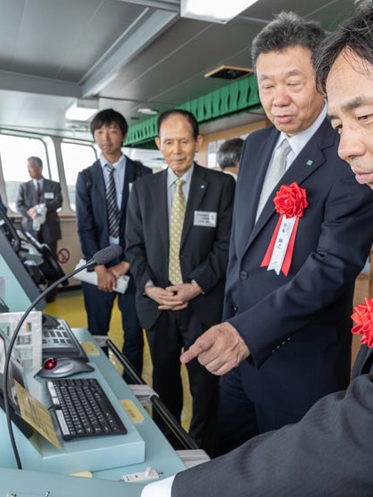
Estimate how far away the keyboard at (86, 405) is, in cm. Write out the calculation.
Edge pixels: (47, 381), (127, 432)
Actual size: about 22.3 cm
Size in pixels = sqrt((127 - 47)^2 + (432 - 381)^2) = 95 px
Focal length: about 470 px
Distance = focal length * actual size / size in pixels = 470 * 22.3 / 95 = 110.3 cm
